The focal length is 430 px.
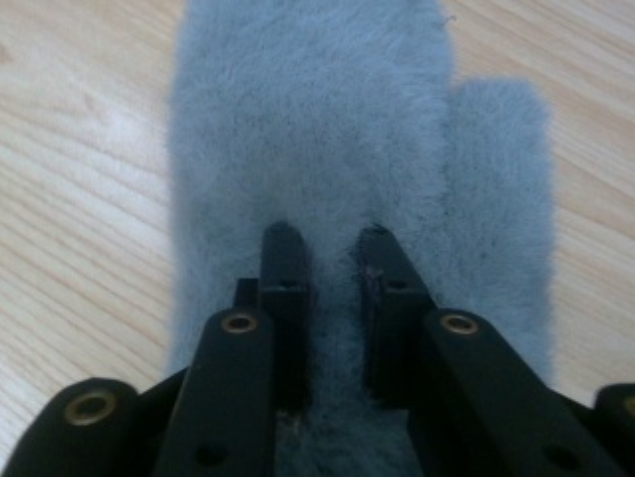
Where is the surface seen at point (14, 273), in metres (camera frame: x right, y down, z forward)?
(-0.080, 0.009, 0.106)

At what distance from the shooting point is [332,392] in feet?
0.29

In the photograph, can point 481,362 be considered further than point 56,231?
No

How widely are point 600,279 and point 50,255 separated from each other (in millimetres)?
159

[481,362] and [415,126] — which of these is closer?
[481,362]

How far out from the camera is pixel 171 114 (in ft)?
0.42

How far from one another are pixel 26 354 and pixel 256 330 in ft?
0.23

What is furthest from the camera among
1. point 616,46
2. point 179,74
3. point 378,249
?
point 616,46

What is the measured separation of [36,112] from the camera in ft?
0.41

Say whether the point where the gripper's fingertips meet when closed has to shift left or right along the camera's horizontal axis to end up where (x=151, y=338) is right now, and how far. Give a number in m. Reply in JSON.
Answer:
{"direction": "left", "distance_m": 0.041}

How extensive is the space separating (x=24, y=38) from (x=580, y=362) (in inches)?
7.74

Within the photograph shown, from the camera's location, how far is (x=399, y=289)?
0.08m

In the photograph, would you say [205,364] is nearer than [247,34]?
Yes

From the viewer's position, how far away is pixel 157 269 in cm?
11.1

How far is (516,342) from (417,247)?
30 mm

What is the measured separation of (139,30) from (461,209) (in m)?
0.12

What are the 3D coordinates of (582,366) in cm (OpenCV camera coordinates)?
(7.3, 3.6, 12.5)

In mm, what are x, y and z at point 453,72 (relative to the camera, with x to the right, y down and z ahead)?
(44, -55, 145)

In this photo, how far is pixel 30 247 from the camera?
0.11 metres

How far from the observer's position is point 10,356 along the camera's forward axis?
9.9cm

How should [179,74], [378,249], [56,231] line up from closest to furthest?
[378,249], [56,231], [179,74]

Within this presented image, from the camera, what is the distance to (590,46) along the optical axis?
0.584 feet

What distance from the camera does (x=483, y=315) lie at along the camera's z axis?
101 millimetres

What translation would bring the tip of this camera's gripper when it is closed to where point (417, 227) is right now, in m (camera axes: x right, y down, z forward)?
(0.025, -0.009, -0.004)

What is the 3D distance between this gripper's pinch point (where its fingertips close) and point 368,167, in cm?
2.9

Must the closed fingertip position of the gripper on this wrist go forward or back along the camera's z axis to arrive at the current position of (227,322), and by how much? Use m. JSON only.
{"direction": "back", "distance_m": 0.043}

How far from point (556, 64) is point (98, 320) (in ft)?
0.60
